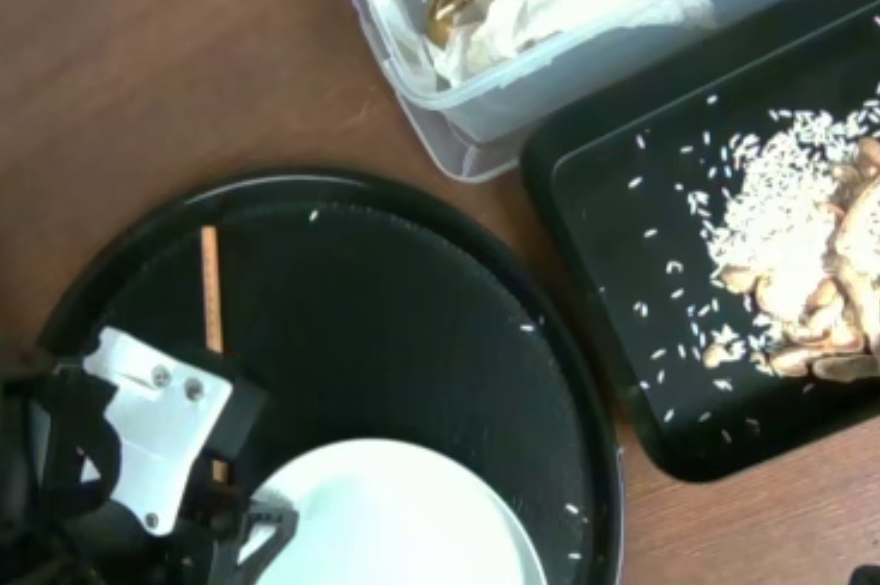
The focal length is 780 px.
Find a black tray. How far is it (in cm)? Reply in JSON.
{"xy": [401, 341], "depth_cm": 42.4}
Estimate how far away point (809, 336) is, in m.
0.371
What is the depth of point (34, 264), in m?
0.491
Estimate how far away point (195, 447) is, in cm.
31.7
